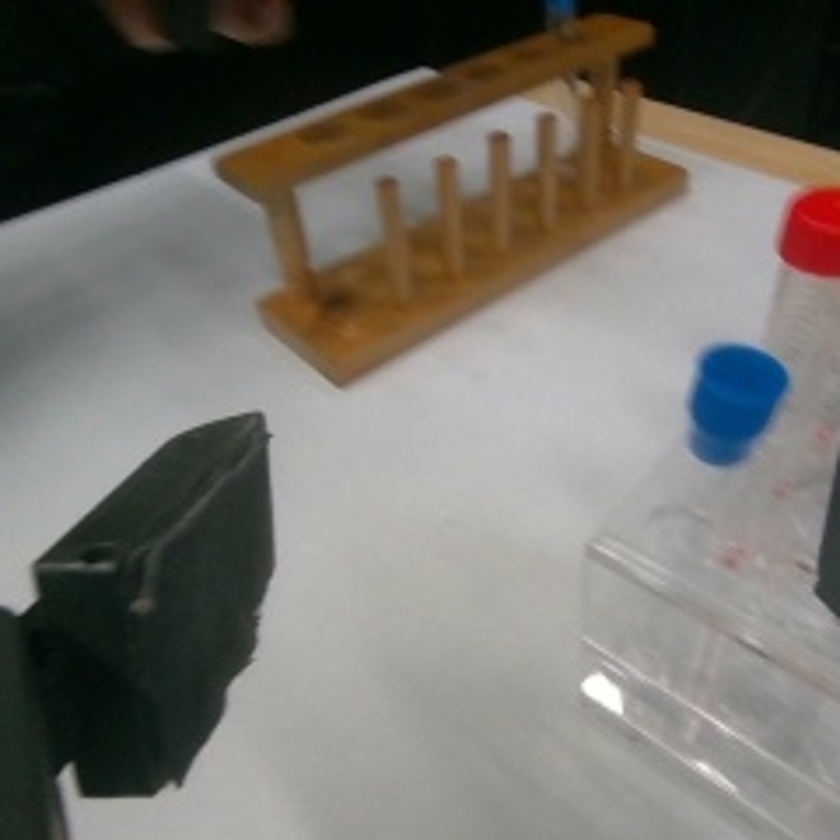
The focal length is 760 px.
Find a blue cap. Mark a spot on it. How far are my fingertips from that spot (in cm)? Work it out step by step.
Where the fingertips would meet: pixel (531, 463), depth: about 11.2 cm
Blue cap: pixel (743, 376), depth: about 13.6 cm
Forward = object depth - fingertip depth = 13.6 - 11.2 = 2.4 cm
Right of the fingertips: about 4.0 cm
Down from the fingertips: about -1.4 cm
Total distance = sqrt(forward^2 + right^2 + down^2) = sqrt(2.4^2 + 4.0^2 + (-1.4)^2) = 4.9 cm
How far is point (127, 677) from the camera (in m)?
0.065
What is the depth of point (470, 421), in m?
0.305
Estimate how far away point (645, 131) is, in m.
0.551
